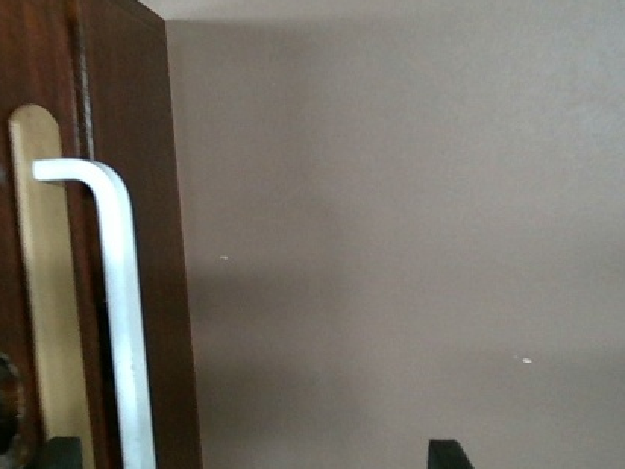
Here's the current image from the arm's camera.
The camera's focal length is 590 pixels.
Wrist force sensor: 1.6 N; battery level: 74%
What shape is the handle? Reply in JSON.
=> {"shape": "long bar with a curved bend at the top"}
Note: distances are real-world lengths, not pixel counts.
Give an estimate of the distance between pixel 505,290 and pixel 50,164. Roughly is fine.
=> That's roughly 10 inches.
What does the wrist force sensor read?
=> The wrist force sensor reads 1.6 N.
Quick check: how far is the handle at 129,378 from pixel 290,120? Roughly is fine.
=> Close to 8 inches.
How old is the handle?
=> Can't tell from the photo.
If I'm looking through this camera, how far away is the handle at 129,378? Roughly is fine.
=> The camera is 8 inches from the handle at 129,378.
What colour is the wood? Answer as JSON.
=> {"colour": "dark brown"}
